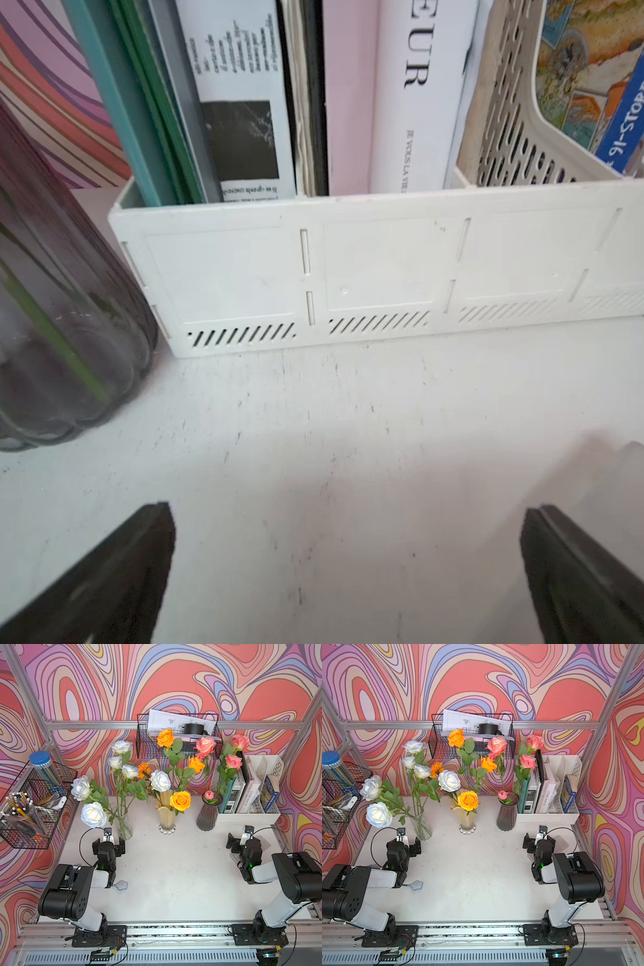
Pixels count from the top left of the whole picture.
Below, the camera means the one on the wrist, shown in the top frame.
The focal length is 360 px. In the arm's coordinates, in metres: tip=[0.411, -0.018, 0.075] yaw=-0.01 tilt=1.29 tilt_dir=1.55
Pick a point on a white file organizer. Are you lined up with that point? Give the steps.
White file organizer: at (414, 267)
Where the gripper would land if it went straight down: (350, 593)
Error right in the picture: about 0.031 m
Error up in the picture: about 0.130 m
Picture right, in the arm's axes = (cos(yaw), sin(yaw)) = (cos(-0.01), sin(-0.01)) = (1.000, -0.010)
Picture up, in the arm's axes = (-sin(yaw), cos(yaw)) = (0.010, 1.000)
Move = error right * picture right + error up * picture up = 0.031 * (1.000, -0.010) + 0.130 * (0.010, 1.000) = (0.032, 0.130) m
Goal = tip + move = (0.411, -0.018) + (0.032, 0.130) = (0.443, 0.112) m
Length of the move = sqrt(0.032^2 + 0.130^2) = 0.134 m
Lined up (within 0.02 m)? 0.134 >= 0.02, so no
